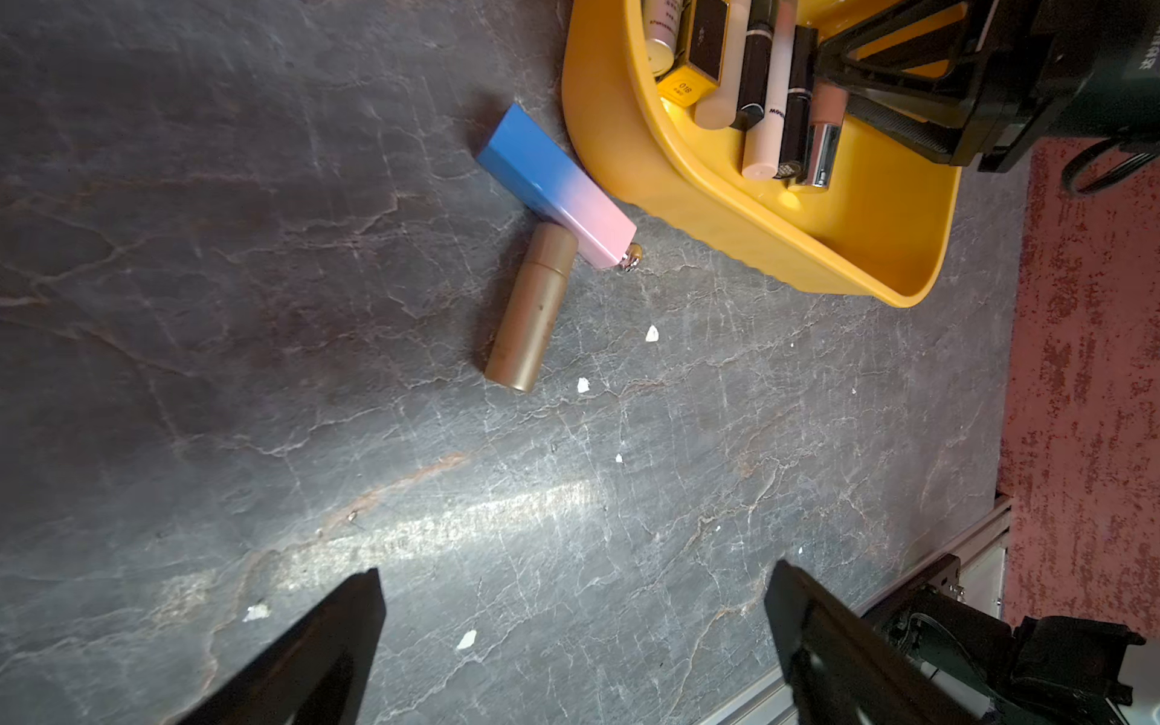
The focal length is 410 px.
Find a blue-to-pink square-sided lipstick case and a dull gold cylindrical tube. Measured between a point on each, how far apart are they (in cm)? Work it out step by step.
Blue-to-pink square-sided lipstick case: at (556, 185), depth: about 16.1 cm
Dull gold cylindrical tube: at (532, 307), depth: about 16.2 cm
Offset in the image plane: about 4.6 cm
Depth offset = 16.2 - 16.1 = 0.1 cm
Straight-line distance = sqrt(offset in the image plane^2 + depth offset^2) = sqrt(4.6^2 + 0.1^2) = 4.6 cm
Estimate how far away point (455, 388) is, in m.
0.167
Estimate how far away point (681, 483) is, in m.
0.238
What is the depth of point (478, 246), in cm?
16.8
